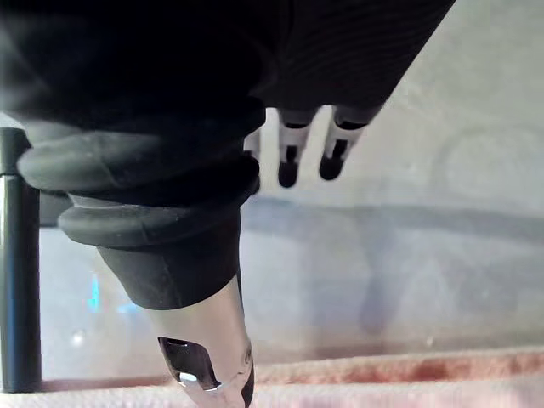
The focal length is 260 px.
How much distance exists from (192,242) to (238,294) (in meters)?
0.031

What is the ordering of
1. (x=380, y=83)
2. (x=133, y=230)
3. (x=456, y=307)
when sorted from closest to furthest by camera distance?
1. (x=133, y=230)
2. (x=380, y=83)
3. (x=456, y=307)

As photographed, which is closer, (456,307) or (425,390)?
(425,390)

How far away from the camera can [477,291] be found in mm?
236

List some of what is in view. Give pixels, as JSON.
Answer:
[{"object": "rail", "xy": [19, 256]}]

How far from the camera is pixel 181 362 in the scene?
0.084 metres

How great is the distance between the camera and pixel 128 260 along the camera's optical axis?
6.3cm

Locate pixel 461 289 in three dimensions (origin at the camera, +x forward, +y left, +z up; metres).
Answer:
(0.233, -0.180, -0.070)

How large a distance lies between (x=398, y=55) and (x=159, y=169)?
0.071 m

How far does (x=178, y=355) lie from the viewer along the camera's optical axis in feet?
0.276

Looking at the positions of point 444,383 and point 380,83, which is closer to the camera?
point 380,83

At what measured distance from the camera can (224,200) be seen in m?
0.062

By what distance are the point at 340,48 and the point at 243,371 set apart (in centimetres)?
11.5

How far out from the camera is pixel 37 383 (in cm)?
13.5

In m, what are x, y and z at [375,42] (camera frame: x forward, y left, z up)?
(0.063, -0.027, 0.042)

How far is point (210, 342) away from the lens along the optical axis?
0.087 meters

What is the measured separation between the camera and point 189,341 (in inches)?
3.24

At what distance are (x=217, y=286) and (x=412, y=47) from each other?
8.8 centimetres
